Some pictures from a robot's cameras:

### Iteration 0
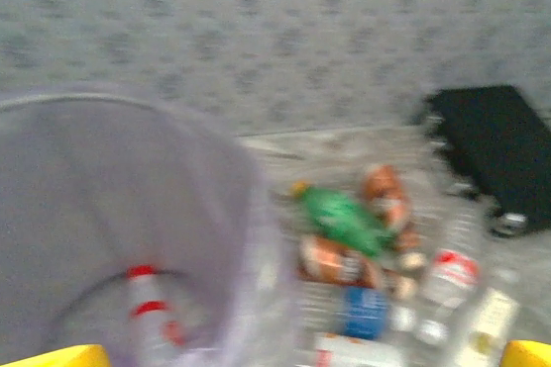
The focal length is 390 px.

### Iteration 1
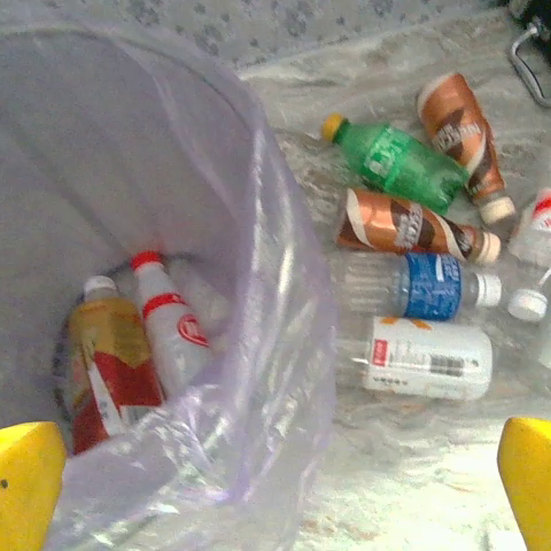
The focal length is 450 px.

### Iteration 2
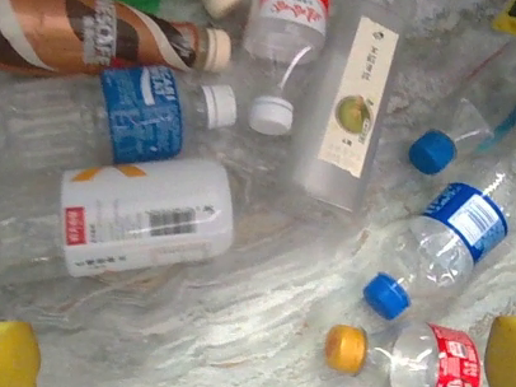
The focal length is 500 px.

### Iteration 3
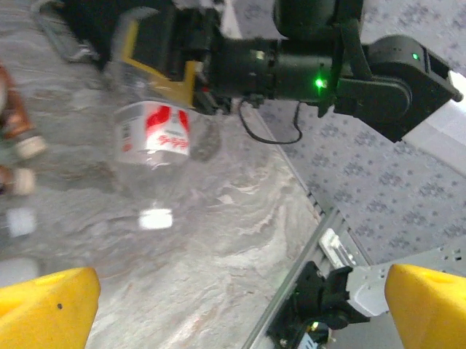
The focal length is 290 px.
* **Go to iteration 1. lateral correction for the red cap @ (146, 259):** left
